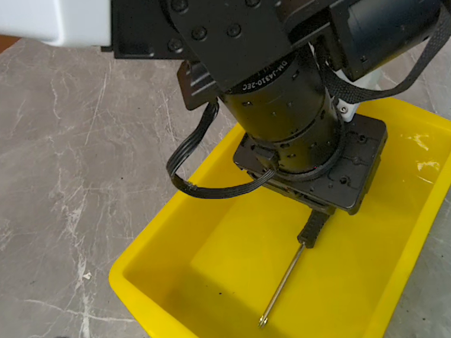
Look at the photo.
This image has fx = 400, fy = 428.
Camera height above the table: 0.33 meters
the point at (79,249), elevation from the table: 0.00 meters
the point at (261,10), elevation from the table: 0.25 meters
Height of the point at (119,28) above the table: 0.26 meters
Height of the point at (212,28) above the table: 0.25 meters
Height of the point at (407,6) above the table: 0.22 meters
